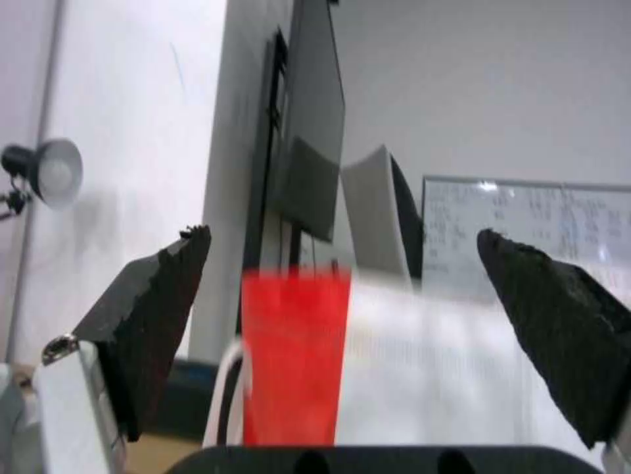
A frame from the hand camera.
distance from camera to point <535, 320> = 0.091m
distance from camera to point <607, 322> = 0.072m
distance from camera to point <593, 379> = 0.075m
